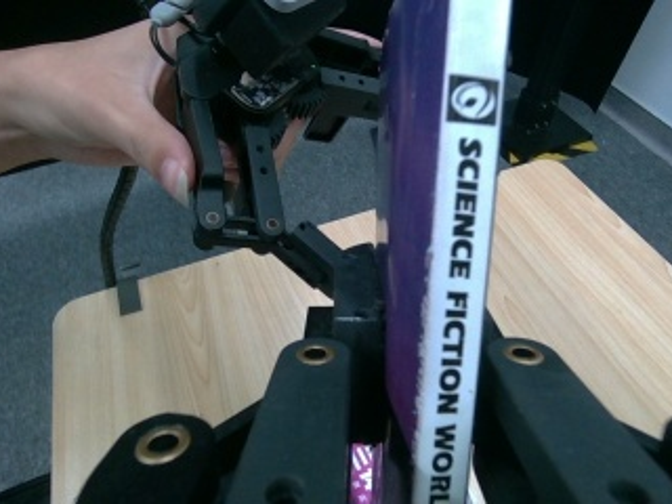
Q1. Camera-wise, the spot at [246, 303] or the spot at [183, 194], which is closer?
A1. The spot at [183, 194]

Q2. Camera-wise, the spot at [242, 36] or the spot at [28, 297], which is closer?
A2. The spot at [242, 36]

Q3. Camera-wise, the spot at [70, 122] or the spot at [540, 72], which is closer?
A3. The spot at [70, 122]

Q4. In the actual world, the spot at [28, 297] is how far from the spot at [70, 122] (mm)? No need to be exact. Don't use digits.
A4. One thousand two hundred forty-six millimetres

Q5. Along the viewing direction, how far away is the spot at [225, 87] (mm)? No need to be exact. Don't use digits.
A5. One hundred eighty-nine millimetres

